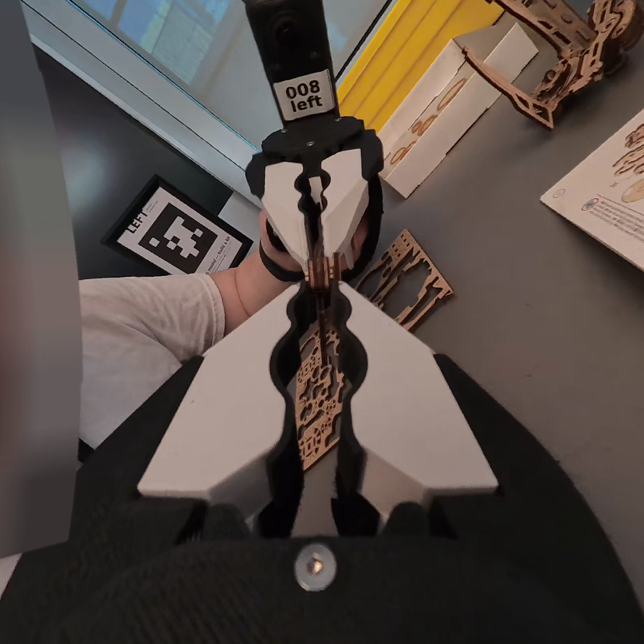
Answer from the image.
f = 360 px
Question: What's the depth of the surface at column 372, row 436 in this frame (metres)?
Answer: 0.074 metres

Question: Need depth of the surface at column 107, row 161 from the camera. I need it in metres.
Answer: 1.389 metres

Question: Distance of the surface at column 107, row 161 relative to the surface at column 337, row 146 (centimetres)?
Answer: 151.9 centimetres

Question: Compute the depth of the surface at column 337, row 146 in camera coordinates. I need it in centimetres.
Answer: 23.4 centimetres

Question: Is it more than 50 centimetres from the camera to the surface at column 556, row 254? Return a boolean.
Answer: False

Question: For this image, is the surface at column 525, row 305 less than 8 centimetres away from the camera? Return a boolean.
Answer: False

